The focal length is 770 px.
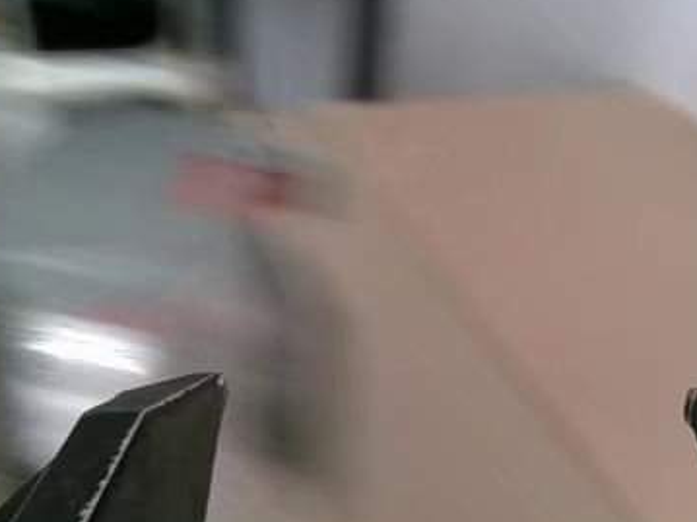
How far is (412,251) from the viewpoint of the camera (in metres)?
0.533

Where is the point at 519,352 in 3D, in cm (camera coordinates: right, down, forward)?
(10.2, 5.5, 45.1)

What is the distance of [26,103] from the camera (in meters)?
0.166

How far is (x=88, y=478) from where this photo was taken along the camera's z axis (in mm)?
68

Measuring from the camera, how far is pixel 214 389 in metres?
0.101

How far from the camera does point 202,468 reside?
3.75 inches

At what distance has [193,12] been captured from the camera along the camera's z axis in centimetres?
16.9

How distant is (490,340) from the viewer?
0.458 meters

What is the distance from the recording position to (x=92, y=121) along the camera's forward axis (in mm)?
164

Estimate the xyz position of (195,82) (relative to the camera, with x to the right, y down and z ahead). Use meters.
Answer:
(-0.033, -0.039, 0.175)

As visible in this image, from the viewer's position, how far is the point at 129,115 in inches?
6.54
